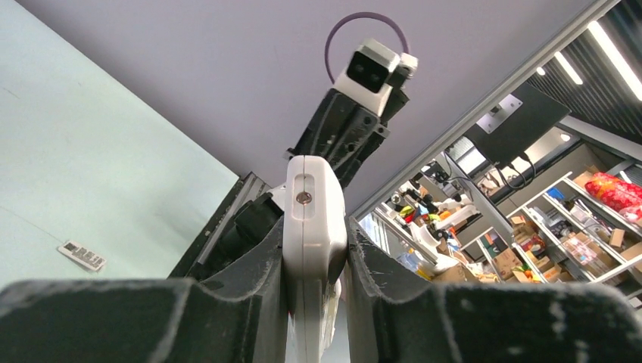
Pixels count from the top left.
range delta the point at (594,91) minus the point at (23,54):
3019 mm
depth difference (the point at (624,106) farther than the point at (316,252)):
3322 mm
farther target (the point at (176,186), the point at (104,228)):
the point at (176,186)
